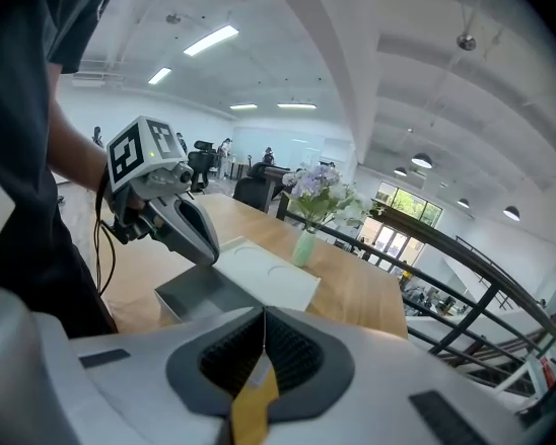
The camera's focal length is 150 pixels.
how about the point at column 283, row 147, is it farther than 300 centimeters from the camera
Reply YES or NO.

YES

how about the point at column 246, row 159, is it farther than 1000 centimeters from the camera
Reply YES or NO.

NO

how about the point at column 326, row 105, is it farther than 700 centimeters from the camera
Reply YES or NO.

NO

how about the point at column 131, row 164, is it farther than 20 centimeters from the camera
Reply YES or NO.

NO

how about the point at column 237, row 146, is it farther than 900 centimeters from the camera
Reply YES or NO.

NO

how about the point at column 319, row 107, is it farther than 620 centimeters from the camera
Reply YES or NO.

NO

